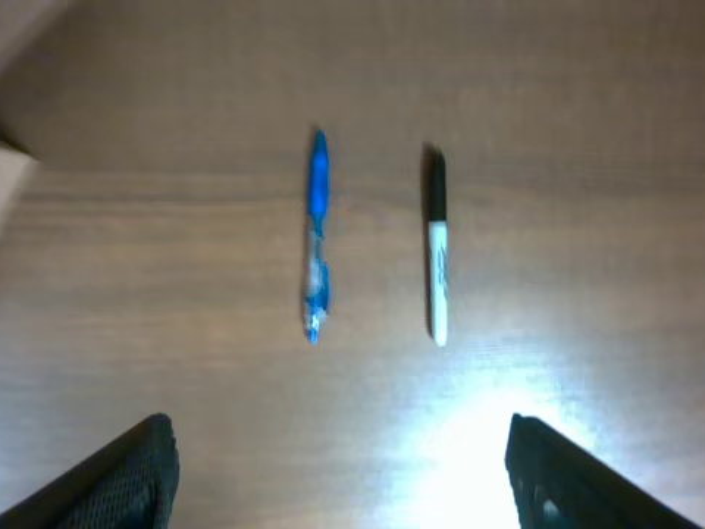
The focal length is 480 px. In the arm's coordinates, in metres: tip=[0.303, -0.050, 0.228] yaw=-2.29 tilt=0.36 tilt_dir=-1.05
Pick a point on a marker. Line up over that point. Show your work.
Marker: pixel (438, 252)
Spot straight below the gripper: (304, 281)
Offset right in the picture ≈ 0.093 m
Offset up in the picture ≈ 0.021 m
Picture right, in the arm's axes = (cos(yaw), sin(yaw)) = (cos(-2.29), sin(-2.29)) = (-0.659, -0.752)
Picture up, in the arm's axes = (-sin(yaw), cos(yaw)) = (0.752, -0.659)
Move = offset right × picture right + offset up × picture up = 0.093 × (-0.659, -0.752) + 0.021 × (0.752, -0.659) = (-0.045, -0.084) m
Goal = tip + move = (0.303, -0.050) + (-0.045, -0.084) = (0.258, -0.134) m
Distance to move = √((-0.045)² + (-0.084)²) = 0.095 m
Lined up to begin with (within 0.02 m)? 0.095 ≥ 0.02, so no
